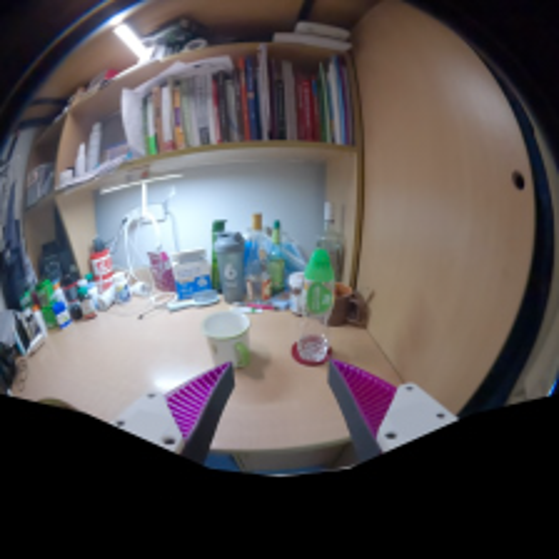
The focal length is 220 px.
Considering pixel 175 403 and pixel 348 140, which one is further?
pixel 348 140

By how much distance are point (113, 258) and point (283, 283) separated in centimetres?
78.6

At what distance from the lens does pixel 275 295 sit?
0.706 m

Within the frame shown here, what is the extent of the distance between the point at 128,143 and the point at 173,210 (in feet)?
1.417

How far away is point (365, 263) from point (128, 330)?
69.1cm

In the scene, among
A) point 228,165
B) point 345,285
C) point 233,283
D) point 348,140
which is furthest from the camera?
point 228,165

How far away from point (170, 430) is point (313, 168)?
92.0 cm

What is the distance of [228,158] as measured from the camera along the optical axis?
0.591 meters

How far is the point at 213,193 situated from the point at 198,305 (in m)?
0.456

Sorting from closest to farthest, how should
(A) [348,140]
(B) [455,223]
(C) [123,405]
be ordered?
(B) [455,223] → (C) [123,405] → (A) [348,140]

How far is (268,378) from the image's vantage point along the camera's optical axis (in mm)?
401

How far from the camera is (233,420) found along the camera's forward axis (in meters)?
0.303

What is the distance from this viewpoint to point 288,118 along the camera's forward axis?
1.433 ft

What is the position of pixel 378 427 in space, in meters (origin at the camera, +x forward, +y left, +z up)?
(0.068, -0.041, -0.063)

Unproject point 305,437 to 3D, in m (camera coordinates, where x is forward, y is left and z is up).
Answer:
(0.274, -0.041, -0.251)

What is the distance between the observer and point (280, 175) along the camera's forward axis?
809 millimetres

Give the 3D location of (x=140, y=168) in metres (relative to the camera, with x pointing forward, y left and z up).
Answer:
(0.451, 0.381, 0.302)

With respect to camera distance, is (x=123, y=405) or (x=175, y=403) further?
(x=123, y=405)

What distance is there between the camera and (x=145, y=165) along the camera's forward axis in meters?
0.446

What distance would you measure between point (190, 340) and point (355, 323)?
1.423ft

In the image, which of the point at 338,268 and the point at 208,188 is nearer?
the point at 338,268

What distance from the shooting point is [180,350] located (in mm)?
459

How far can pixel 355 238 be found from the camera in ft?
1.840
